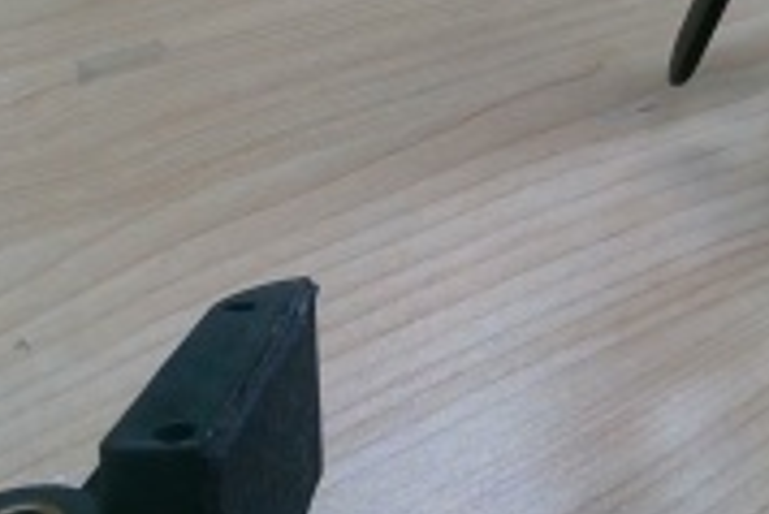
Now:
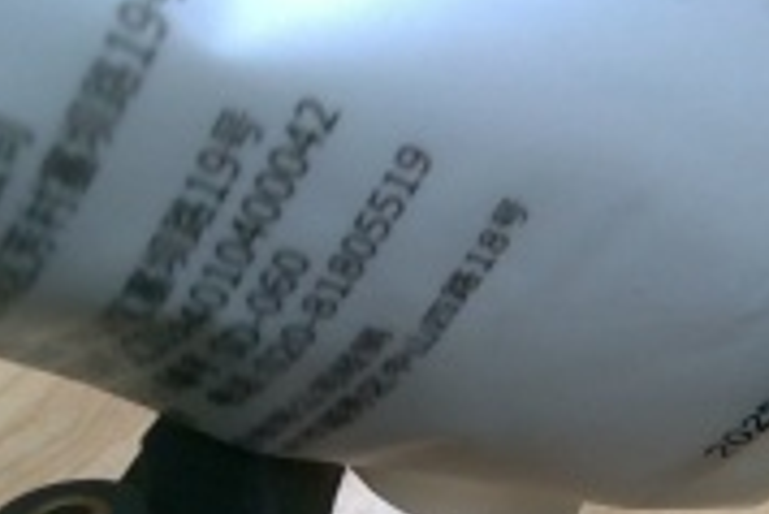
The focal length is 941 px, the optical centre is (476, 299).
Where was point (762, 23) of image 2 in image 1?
out of view
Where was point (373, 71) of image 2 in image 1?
out of view
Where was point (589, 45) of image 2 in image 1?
out of view
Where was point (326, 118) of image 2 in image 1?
out of view
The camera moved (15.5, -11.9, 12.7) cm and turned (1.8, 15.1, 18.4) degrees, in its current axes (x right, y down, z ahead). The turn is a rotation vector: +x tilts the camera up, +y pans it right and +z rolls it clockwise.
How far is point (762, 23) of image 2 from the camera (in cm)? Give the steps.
Same point in image 1: out of view, so can't triangulate
Depth by eye ≈ 5.7 cm
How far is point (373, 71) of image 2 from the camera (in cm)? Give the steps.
Same point in image 1: out of view, so can't triangulate
Depth by eye ≈ 5.0 cm
